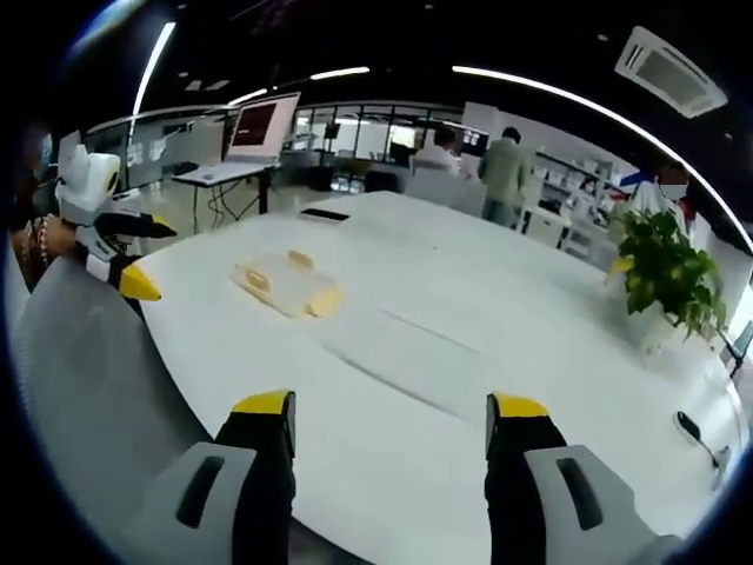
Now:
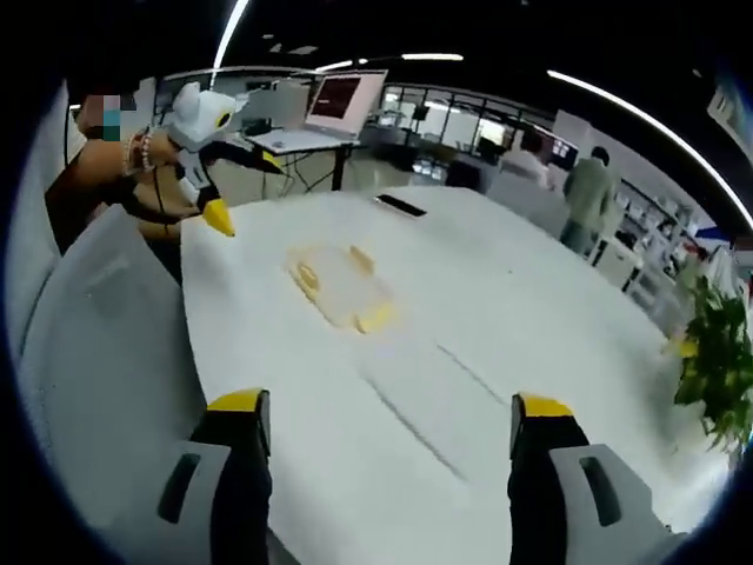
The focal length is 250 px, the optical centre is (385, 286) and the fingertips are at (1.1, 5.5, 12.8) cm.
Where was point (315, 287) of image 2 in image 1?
[265, 288]
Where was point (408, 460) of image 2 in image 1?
[388, 404]
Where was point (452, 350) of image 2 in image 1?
[407, 317]
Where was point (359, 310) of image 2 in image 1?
[309, 299]
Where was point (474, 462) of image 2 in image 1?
[457, 397]
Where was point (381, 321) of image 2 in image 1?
[331, 304]
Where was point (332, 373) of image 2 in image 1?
[297, 353]
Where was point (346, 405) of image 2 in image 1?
[317, 375]
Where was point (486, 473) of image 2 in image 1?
[471, 405]
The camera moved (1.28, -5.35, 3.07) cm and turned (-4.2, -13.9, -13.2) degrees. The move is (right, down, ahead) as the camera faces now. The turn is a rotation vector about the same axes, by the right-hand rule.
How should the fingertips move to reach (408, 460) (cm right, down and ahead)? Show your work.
Same point in image 1: (388, 404)
Lens distortion: too large to triangulate
Depth ~ 19.1 cm
Right of the camera ~ 2.2 cm
Down from the camera ~ 16.3 cm
Offset = (right, down, depth) - fingertips = (2.2, 16.3, 19.1) - (1.1, 5.5, 12.8) = (1.1, 10.8, 6.3) cm
Between the fingers? no
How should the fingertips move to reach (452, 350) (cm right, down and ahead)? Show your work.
Same point in image 1: (407, 317)
Lens distortion: too large to triangulate
Depth ~ 31.0 cm
Right of the camera ~ 8.8 cm
Down from the camera ~ 8.3 cm
Offset = (right, down, depth) - fingertips = (8.8, 8.3, 31.0) - (1.1, 5.5, 12.8) = (7.7, 2.8, 18.2) cm
Between the fingers? no
